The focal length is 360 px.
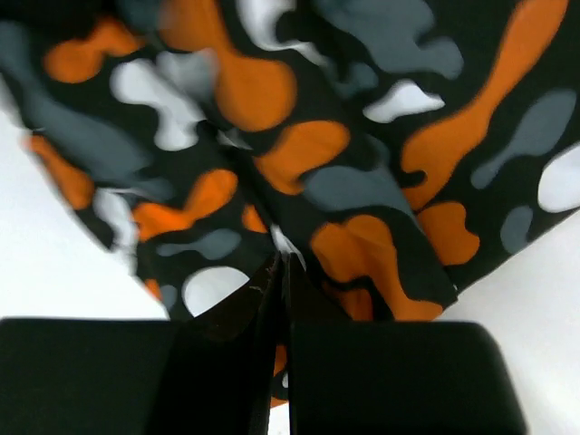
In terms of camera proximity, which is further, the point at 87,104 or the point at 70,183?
the point at 70,183

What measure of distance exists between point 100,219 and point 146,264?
3.2 centimetres

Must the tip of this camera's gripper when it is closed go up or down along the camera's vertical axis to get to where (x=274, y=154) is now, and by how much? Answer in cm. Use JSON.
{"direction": "up", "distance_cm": 4.1}

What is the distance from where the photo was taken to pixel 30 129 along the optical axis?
0.507ft

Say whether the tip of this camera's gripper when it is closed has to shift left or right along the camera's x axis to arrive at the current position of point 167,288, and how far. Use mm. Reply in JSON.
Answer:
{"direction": "left", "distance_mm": 53}

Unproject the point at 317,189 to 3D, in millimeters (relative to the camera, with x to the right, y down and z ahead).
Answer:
(7, -9, 131)

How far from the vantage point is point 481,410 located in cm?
2.9

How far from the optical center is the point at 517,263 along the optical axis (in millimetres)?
160

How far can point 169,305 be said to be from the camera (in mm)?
161

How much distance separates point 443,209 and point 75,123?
150mm

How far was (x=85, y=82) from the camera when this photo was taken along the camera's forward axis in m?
0.138

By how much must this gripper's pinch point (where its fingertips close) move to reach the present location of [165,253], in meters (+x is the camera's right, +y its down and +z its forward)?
(-0.053, -0.002, 0.009)

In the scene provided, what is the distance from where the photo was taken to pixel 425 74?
12.7 cm

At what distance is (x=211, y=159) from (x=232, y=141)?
11 mm

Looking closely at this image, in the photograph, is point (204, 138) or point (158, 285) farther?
point (158, 285)

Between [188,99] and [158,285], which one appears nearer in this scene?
[188,99]

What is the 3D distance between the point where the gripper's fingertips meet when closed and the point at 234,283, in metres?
0.025

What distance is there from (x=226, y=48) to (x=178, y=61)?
0.023 metres

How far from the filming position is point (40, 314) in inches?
7.84

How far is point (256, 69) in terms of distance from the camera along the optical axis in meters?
0.127

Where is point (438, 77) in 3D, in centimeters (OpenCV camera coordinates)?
(5.0, -4.9, 12.6)

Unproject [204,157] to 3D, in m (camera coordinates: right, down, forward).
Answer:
(-0.037, -0.023, 0.142)

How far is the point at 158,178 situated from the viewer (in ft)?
0.484

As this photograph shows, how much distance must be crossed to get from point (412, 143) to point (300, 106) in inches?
1.73
